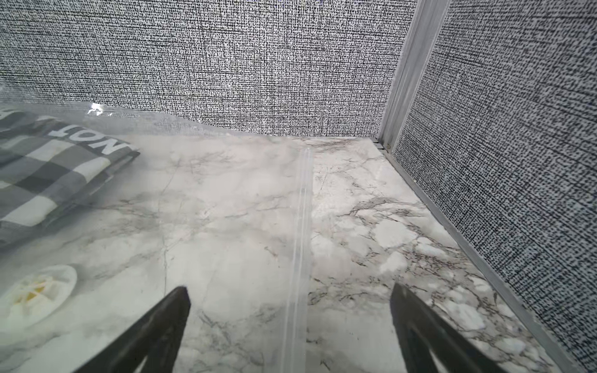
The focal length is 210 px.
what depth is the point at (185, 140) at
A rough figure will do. 43 cm.
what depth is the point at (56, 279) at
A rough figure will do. 20 cm.
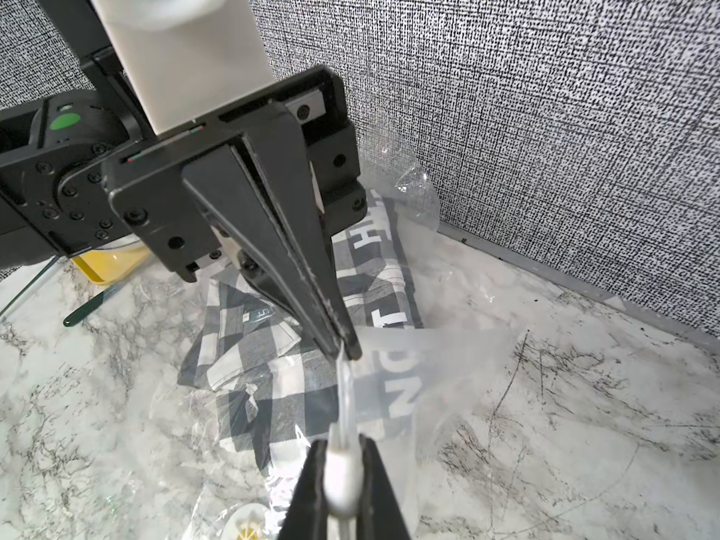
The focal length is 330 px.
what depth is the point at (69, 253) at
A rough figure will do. 17 cm.
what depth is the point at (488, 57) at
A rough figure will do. 37 cm.
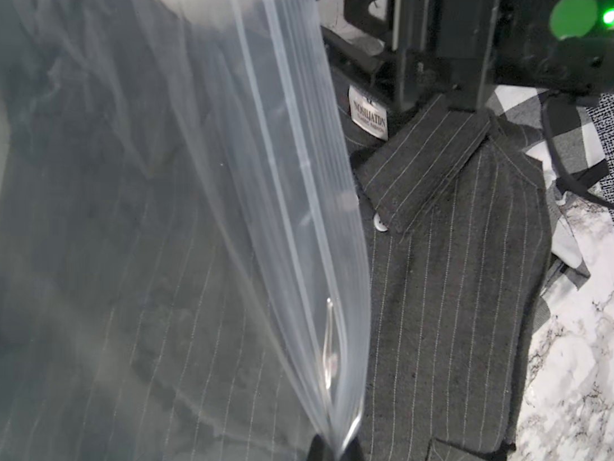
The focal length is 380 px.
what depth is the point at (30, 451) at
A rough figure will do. 16 cm.
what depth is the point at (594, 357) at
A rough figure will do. 36 cm.
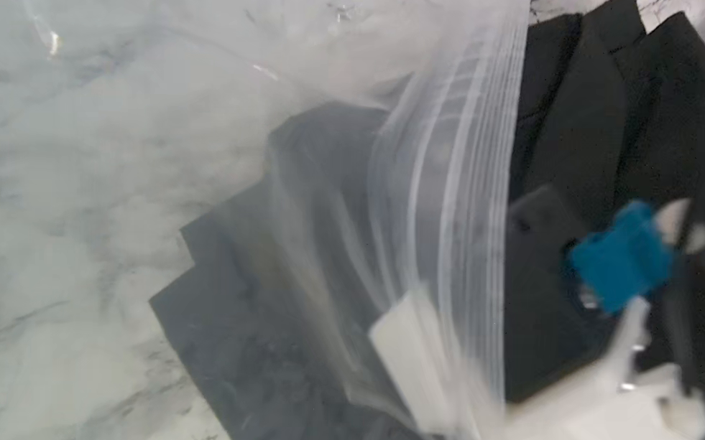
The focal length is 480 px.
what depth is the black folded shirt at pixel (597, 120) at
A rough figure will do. 22 cm.
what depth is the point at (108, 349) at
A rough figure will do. 24 cm.
